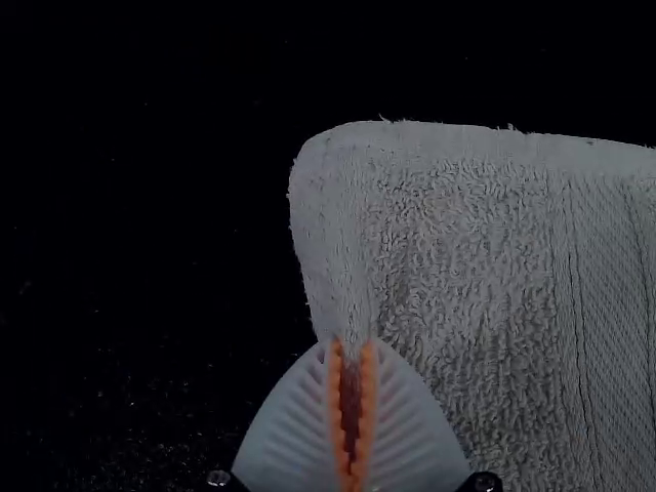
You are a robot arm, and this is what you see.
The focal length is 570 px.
Question: How far back from the lens is point [291, 187]?
Answer: 0.129 m.

Question: Based on this photo, what's the distance between point [374, 147] and point [76, 476]?
Answer: 0.109 m.

Question: Is the gap between the camera and point [76, 476] smaller than 0.2 m?
Answer: Yes.

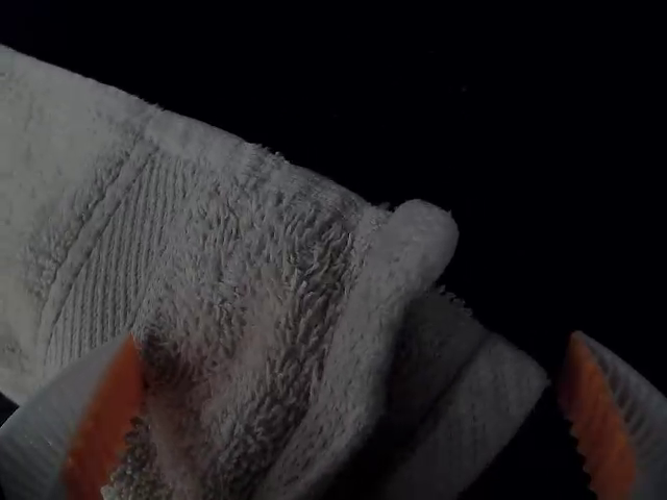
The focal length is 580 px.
Question: How far back from the lens is point [103, 324]?
Answer: 0.135 m.

Question: Based on this photo, what's the distance between point [158, 323] and point [105, 326]?
Answer: 0.017 m.

Question: Is the gap between the camera and point [2, 295] smaller than 0.2 m?
Answer: Yes.

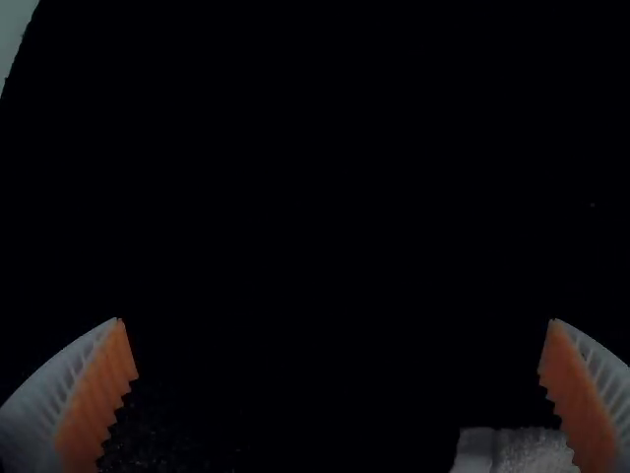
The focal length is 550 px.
Question: How far back from the lens is point [571, 323]?
Answer: 0.228 m.

Question: Based on this photo, what's the distance between point [77, 400] and point [36, 415]?
Answer: 0.011 m.

Question: Is the gap between the camera and point [36, 415] smaller than 0.059 m?
Answer: No.

